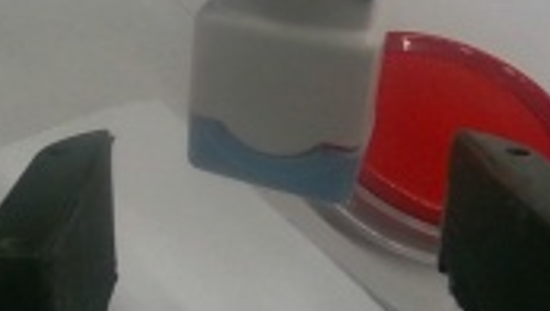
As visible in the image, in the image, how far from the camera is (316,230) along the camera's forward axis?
0.172 m

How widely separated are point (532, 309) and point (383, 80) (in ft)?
0.406

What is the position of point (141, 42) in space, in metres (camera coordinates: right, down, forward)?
(-0.041, -0.035, 0.209)

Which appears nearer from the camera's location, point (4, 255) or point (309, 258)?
point (4, 255)

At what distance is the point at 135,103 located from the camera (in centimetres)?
19.0

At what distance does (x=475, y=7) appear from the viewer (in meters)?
0.264

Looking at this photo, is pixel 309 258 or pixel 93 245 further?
pixel 309 258

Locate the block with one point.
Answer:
(287, 65)

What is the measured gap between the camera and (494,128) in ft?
0.641

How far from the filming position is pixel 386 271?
168mm

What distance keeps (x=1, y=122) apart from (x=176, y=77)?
0.052 m

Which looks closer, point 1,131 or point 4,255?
point 4,255

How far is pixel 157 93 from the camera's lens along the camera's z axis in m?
0.195

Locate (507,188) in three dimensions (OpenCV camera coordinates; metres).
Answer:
(0.028, 0.004, 0.087)

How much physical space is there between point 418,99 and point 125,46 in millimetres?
87

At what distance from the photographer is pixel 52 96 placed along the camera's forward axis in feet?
0.605

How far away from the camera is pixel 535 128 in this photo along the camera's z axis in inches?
7.83

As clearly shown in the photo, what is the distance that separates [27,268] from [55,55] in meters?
0.141
